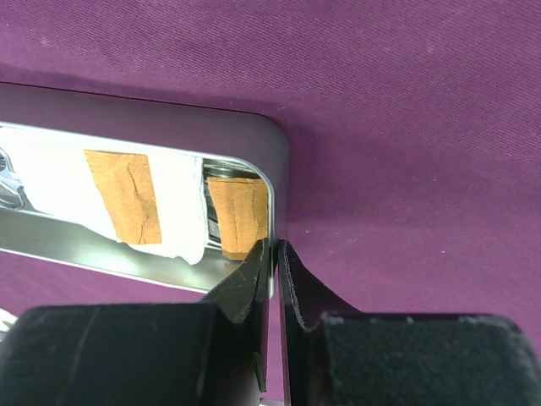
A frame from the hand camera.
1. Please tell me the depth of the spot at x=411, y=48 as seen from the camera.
9.8 cm
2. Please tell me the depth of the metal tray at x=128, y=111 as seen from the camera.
12.2 cm
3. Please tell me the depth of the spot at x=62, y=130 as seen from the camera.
11.2 cm
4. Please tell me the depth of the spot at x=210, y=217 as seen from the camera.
15.7 cm
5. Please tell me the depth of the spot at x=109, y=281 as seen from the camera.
25.0 cm
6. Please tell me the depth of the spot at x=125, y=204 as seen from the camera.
14.8 cm
